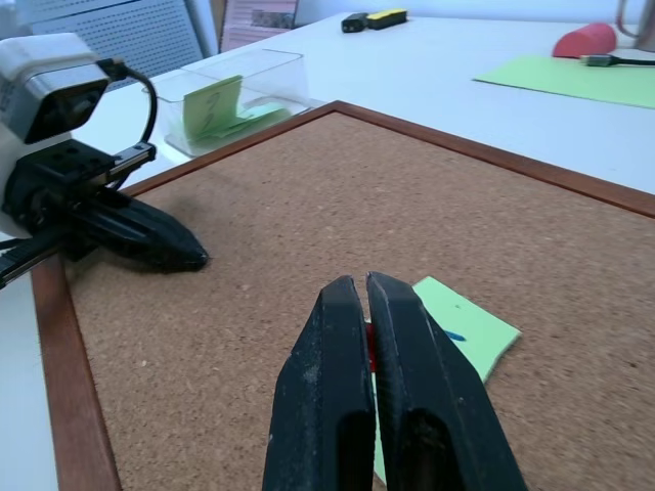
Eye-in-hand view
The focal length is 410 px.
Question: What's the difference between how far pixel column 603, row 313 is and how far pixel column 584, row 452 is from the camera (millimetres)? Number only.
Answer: 38

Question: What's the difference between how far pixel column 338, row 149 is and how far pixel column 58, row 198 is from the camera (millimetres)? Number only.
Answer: 103

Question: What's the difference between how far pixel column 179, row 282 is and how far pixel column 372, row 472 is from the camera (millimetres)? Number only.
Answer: 156

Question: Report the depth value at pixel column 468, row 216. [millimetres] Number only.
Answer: 224

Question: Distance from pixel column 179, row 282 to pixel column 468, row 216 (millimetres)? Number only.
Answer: 163

